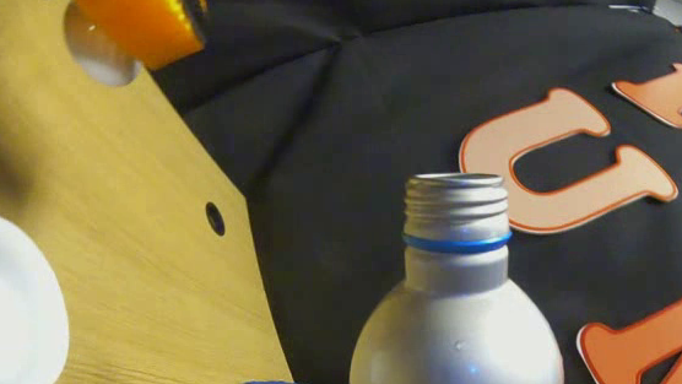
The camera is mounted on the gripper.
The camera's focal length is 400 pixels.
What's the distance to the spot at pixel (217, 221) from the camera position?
Around 66.9 centimeters.
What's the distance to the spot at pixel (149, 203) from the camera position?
Around 47.5 centimeters.
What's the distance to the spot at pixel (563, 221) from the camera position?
Around 52.5 centimeters.
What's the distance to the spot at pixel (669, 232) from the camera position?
Around 44.6 centimeters.
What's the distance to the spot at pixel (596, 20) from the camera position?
Around 99.6 centimeters.
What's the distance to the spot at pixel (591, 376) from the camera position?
Around 36.4 centimeters.
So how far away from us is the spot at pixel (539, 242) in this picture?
About 51.8 centimeters from the camera.
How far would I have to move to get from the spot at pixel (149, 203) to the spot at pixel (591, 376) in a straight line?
Somewhere around 62.2 centimeters.
